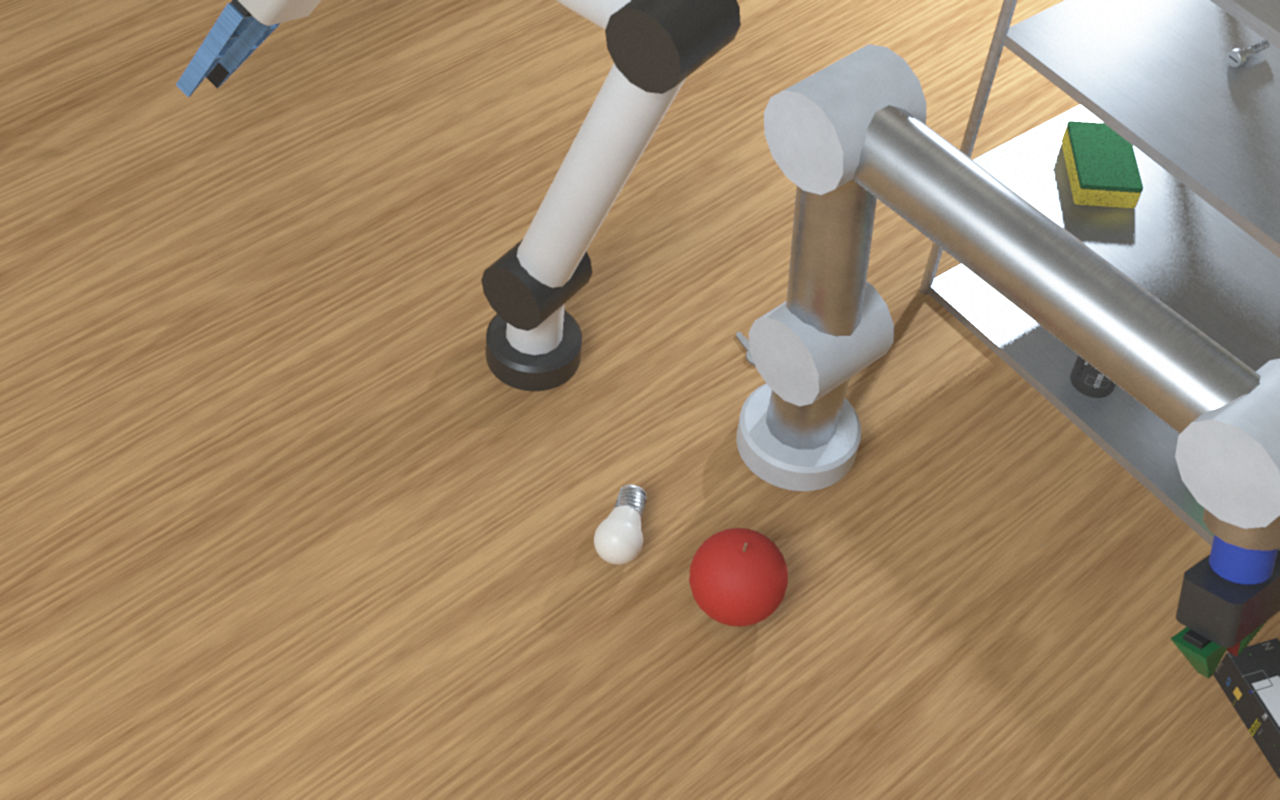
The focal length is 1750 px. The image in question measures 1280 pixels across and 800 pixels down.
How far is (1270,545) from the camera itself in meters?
1.230

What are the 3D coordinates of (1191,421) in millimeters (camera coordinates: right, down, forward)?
(384, 15, 1219)

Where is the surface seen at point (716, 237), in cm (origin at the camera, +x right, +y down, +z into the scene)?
(7.9, -16.8, 181.1)

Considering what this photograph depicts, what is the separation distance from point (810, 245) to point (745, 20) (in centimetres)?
70.5

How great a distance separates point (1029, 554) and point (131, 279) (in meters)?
0.895

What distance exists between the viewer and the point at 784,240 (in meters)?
1.816

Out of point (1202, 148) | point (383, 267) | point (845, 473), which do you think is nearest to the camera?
point (1202, 148)

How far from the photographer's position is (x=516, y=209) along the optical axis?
1814 millimetres

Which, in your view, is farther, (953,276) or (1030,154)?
(953,276)

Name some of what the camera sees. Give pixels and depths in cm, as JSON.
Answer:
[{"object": "bolt", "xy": [1241, 55], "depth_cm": 151.5}]

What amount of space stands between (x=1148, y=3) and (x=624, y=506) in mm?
653

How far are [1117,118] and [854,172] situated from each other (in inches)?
11.00

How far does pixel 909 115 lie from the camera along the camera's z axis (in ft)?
4.367

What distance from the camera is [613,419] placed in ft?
5.394

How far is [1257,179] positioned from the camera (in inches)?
56.42

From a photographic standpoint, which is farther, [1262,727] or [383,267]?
[383,267]

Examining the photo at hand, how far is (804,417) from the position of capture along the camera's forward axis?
155.8cm

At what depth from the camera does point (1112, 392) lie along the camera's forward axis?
170.0 cm
